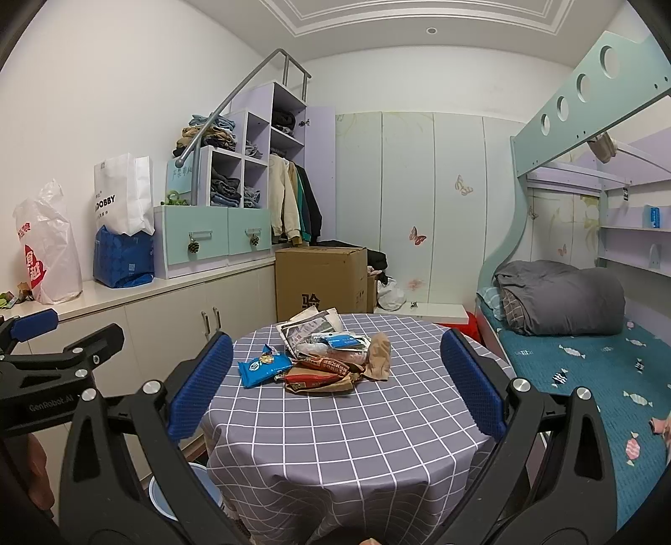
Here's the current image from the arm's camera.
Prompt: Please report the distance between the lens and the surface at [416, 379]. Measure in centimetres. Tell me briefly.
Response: The depth of the surface at [416, 379] is 40.0 cm.

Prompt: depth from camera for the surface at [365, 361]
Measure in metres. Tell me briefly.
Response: The surface at [365, 361] lies at roughly 0.442 m from the camera.

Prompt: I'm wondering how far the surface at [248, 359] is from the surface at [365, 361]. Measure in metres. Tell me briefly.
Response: The real-world distance between the surface at [365, 361] and the surface at [248, 359] is approximately 0.231 m.

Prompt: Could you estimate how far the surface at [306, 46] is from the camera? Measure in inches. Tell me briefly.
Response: The surface at [306, 46] sits 67.5 in from the camera.

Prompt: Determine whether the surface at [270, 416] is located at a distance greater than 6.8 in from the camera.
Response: Yes.

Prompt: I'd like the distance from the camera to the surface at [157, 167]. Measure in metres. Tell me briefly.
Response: The distance between the lens and the surface at [157, 167] is 1.072 m.

